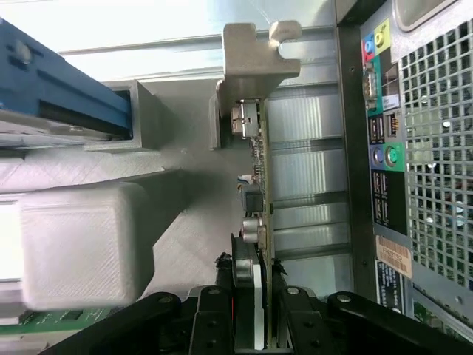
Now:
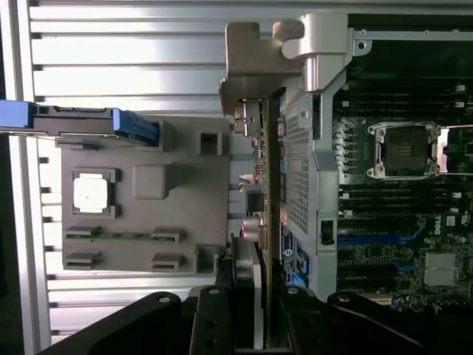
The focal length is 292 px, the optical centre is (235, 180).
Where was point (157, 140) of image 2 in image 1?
[130, 126]
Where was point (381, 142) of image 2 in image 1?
out of view
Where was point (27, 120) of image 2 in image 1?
out of view
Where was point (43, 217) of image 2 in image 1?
out of view
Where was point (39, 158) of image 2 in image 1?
out of view
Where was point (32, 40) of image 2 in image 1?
out of view
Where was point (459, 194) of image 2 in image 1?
out of view
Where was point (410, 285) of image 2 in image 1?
out of view
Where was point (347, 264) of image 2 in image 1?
out of view
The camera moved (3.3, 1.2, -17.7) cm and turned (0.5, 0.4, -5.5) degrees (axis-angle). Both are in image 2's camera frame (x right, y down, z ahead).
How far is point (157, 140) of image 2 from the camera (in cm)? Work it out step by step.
Same point in image 1: (130, 126)
Lens distortion: small
With the camera's turn undone = (130, 126) rotated by (-0.5, -0.4, 5.5) degrees = (133, 119)
Shift in x = 133 − 157 = -24 px
Pixels from centre = 133 − 235 = -102 px
Depth = (focal length × move right − pixels from centre × move ahead) / shift = (292 × 3.3 − (-102) × (-17.7)) / (-24) = (963.6 − 1805.4) / (-24) = -841.8 / (-24) = 35.1 cm
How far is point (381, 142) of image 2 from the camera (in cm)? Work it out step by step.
Same point in image 1: out of view, so can't triangulate
Estimated depth ≈ 37.6 cm
